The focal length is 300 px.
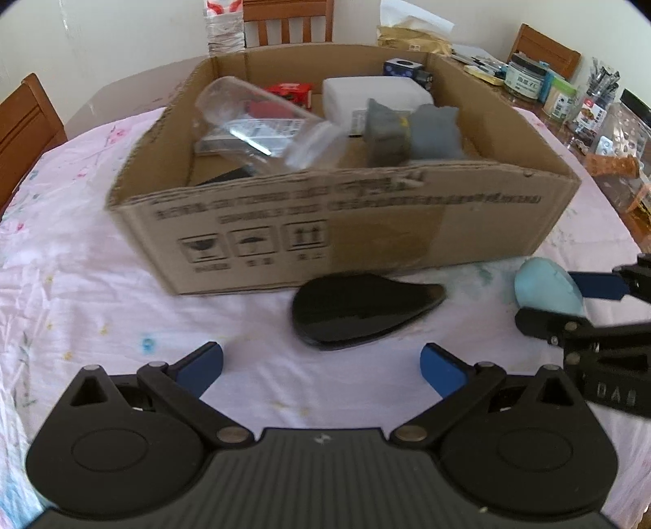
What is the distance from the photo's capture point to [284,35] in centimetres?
89.4

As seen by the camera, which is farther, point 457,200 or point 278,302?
point 278,302

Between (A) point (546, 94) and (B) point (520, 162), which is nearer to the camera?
(B) point (520, 162)

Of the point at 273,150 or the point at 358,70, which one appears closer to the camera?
the point at 273,150

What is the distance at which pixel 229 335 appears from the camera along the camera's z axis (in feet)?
0.51

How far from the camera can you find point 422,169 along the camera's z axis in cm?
11.2

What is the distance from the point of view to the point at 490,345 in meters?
0.15

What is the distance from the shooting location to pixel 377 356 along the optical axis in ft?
0.49

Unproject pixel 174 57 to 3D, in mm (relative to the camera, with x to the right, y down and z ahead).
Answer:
(-601, -881, 891)

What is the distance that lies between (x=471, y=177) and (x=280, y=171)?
0.10 metres

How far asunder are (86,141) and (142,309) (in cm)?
30.6

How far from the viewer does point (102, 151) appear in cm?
26.3

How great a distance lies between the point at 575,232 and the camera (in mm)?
205

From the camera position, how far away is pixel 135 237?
4.64 inches

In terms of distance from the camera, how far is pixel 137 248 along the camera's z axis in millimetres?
125

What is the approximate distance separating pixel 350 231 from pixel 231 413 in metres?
0.10

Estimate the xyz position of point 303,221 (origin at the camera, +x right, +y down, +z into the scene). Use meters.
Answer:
(-0.008, -0.022, 0.127)

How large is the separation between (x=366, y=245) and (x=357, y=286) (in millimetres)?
24

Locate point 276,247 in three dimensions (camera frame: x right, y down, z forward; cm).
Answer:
(-2.1, -1.2, 13.9)

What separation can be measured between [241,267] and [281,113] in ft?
0.30

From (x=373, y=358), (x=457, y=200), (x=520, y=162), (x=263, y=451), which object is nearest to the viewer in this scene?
(x=263, y=451)

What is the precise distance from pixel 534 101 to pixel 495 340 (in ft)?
1.67

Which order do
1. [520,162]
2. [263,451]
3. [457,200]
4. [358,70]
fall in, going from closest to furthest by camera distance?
[263,451] < [457,200] < [520,162] < [358,70]
